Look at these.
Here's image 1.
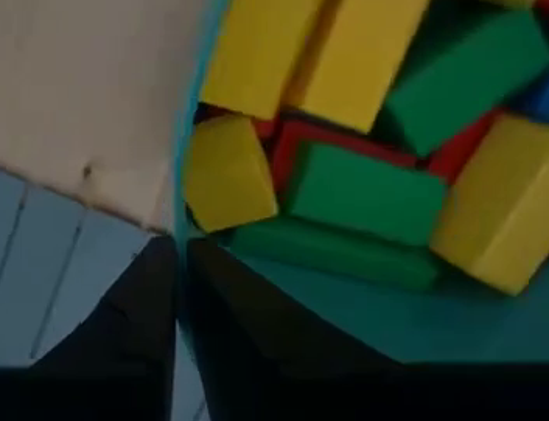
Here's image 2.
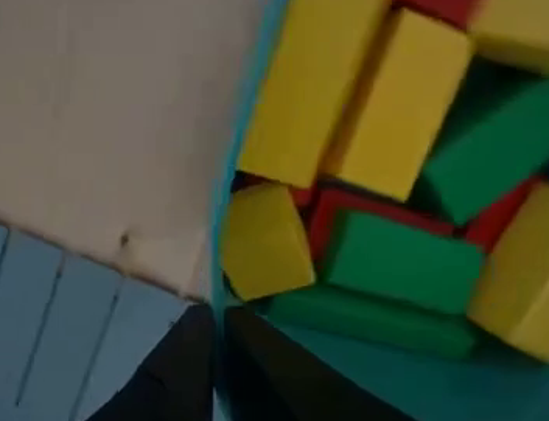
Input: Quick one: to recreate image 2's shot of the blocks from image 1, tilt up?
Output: Yes.
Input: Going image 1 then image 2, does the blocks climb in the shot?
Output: No.
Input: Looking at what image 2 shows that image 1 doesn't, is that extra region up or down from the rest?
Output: Up.
